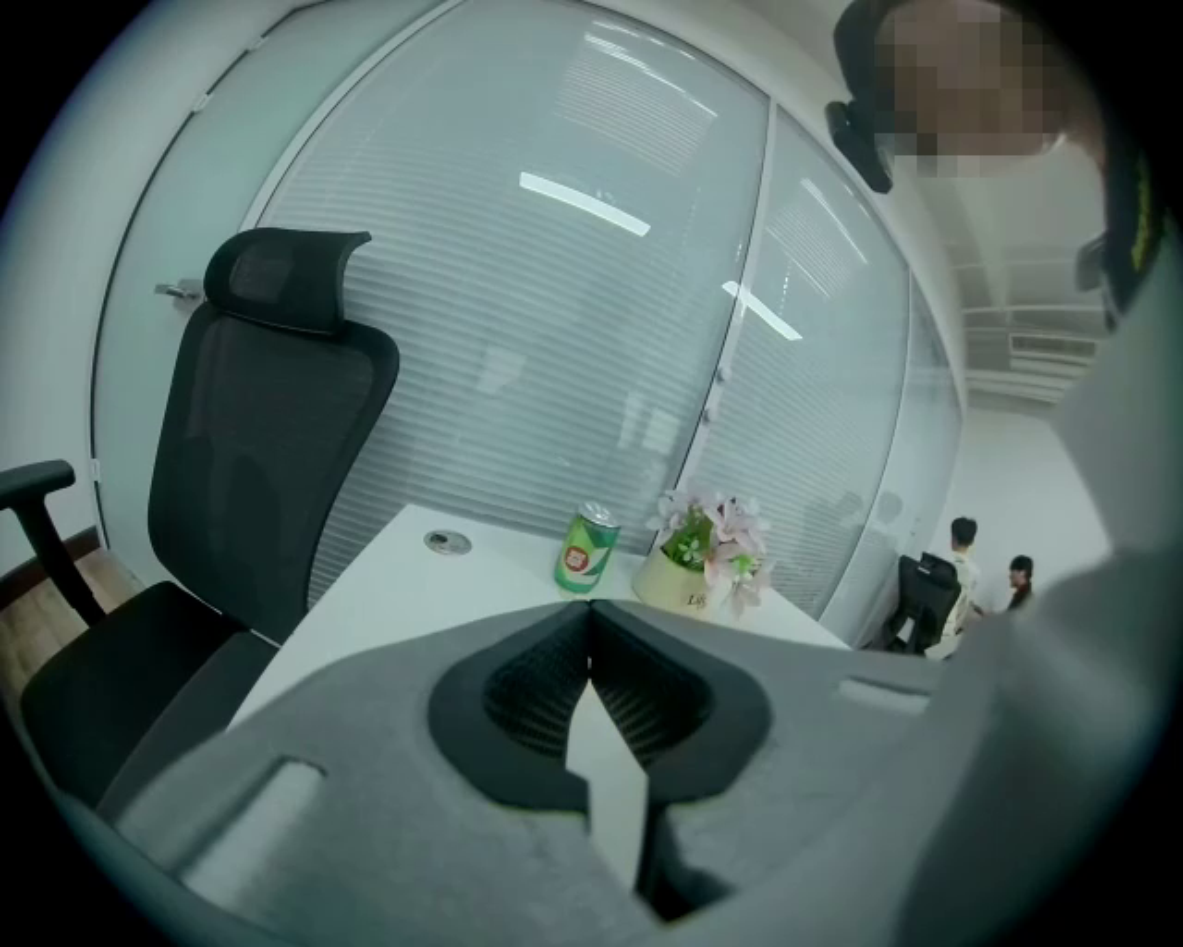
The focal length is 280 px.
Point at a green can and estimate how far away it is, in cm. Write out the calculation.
Location: (594, 531)
Opposite edges: (566, 540), (607, 558)
Size in pixels = √((607 − 566)² + (558 − 540)²) = 45 px
True size ≈ 5.6 cm
Distance = focal length × true size ÷ size in pixels = 280 × 5.6 ÷ 45 = 34.8 cm
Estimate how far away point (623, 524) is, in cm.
60.0
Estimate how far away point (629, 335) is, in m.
0.513
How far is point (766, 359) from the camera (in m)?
0.608
